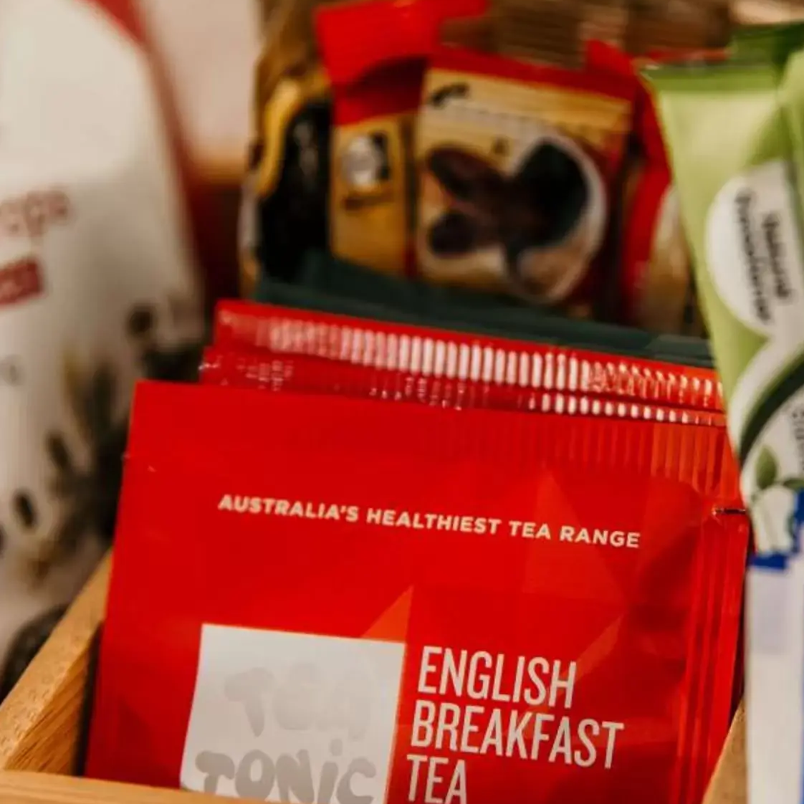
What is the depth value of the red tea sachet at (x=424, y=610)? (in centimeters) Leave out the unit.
28.7
